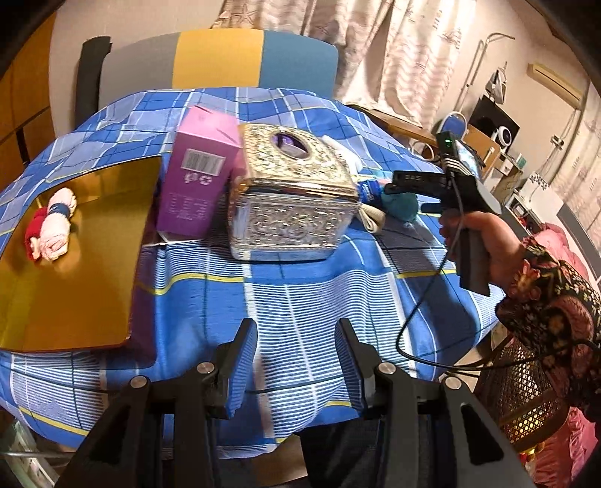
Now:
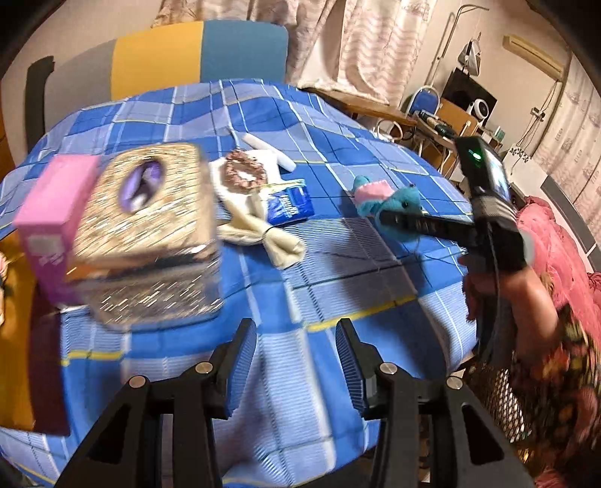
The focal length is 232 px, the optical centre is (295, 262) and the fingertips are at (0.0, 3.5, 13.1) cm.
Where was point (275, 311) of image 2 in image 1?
[371, 258]
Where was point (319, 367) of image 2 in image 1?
[403, 301]
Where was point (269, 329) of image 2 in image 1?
[369, 270]
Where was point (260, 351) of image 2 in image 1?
[365, 284]
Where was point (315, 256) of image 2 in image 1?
[387, 231]
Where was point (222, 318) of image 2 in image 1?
[334, 259]
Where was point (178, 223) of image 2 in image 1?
[334, 173]
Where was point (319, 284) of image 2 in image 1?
[393, 249]
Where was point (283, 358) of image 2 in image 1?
[380, 291]
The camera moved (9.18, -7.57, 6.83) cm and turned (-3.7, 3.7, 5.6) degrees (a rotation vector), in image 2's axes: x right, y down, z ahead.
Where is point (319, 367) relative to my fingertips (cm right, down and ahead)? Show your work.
Same point in image 1: (403, 301)
Lens distortion: small
Corrected for the turn = (403, 301) rotated by (3.7, -3.7, -5.6) degrees = (387, 275)
Shift in y = 275 − 367 = -92 px
Pixels from centre = 275 − 262 = 13 px
Depth = (focal length × move down − pixels from centre × move ahead) ÷ shift = (232 × (-7.57) − 13 × 6.83) ÷ (-92) = (-1756.24 − 88.79) ÷ (-92) = -1845.03 ÷ (-92) = 20.1 cm
Right of the camera ≈ 2.2 cm
Down from the camera ≈ 9.9 cm
Offset = (right, down, depth) − fingertips = (2.2, 9.9, 20.1) − (0.0, 3.5, 13.1) = (2.2, 6.4, 7.0) cm
Between the fingers? no
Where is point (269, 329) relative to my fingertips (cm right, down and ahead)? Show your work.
Same point in image 1: (369, 270)
Lens distortion: small
Corrected for the turn = (369, 270) rotated by (3.7, -3.7, -5.6) degrees = (353, 249)
Shift in x = 353 − 269 = 84 px
Pixels from centre = 353 − 295 = 58 px
Depth = (focal length × move right − pixels from centre × move ahead) ÷ shift = (232 × 9.18 − 58 × 6.83) ÷ 84 = (2129.76 − 396.14) ÷ 84 = 1733.62 ÷ 84 = 20.6 cm
Right of the camera ≈ -2.4 cm
Down from the camera ≈ 6.2 cm
Offset = (right, down, depth) − fingertips = (-2.4, 6.2, 20.6) − (0.0, 3.5, 13.1) = (-2.4, 2.7, 7.5) cm
Between the fingers? no
